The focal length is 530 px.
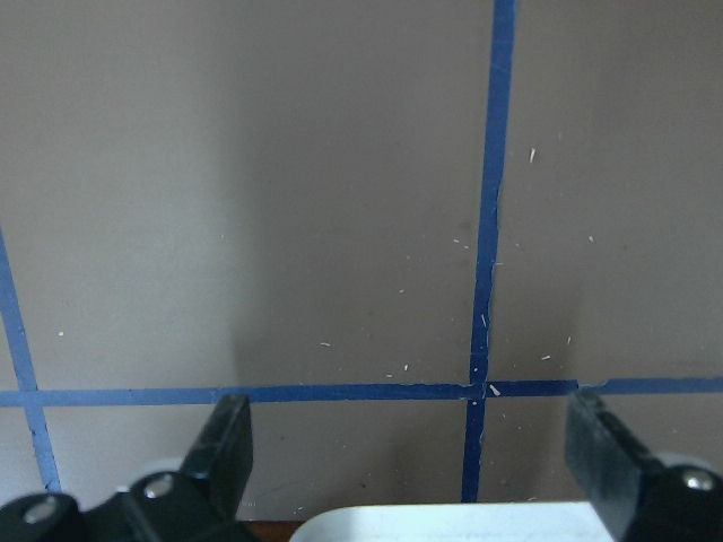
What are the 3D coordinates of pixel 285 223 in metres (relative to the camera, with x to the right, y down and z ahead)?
(-0.041, -0.022, 0.253)

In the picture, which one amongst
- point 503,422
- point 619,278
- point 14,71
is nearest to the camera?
point 14,71

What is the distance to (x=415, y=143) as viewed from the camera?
243mm

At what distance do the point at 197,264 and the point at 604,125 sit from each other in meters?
0.20

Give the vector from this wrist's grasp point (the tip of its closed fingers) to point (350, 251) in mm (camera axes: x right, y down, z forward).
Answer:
(-21, -48, 99)

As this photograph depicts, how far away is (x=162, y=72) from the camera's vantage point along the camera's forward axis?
0.23 m

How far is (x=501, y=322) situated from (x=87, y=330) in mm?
212

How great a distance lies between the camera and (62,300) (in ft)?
0.86

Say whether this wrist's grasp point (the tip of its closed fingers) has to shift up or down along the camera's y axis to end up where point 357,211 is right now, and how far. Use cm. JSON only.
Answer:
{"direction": "up", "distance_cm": 6.6}

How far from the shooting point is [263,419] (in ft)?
0.94

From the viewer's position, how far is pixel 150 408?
0.932 feet

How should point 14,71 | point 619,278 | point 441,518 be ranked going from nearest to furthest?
point 441,518 < point 14,71 < point 619,278

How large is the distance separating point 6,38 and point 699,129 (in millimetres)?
312

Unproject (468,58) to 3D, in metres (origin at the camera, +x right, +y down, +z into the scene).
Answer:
(0.043, -0.093, 0.232)

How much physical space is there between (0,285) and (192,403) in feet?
0.36

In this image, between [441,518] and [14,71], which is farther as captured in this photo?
[14,71]

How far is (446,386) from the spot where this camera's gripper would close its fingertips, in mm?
131

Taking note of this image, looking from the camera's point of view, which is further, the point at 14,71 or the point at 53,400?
the point at 53,400

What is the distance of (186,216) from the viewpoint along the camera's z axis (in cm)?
25.1

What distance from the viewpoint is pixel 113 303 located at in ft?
0.87

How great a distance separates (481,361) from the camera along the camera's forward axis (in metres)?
0.28

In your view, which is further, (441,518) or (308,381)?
(308,381)

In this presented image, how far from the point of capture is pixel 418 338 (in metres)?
0.27

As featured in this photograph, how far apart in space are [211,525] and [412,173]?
192mm

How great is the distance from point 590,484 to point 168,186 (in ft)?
0.69

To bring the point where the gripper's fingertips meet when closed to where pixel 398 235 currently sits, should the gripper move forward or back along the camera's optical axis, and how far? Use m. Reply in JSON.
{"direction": "forward", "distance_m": 0.097}

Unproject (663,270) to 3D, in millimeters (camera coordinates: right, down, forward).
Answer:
(147, 0, 265)
